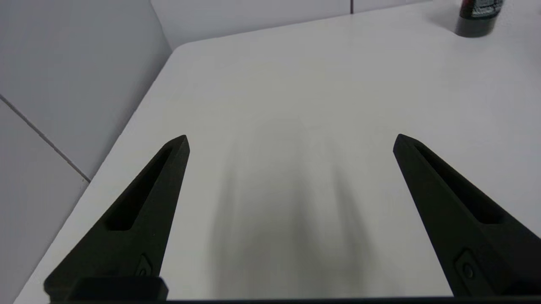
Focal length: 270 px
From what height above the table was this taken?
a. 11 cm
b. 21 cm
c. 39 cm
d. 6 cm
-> b.
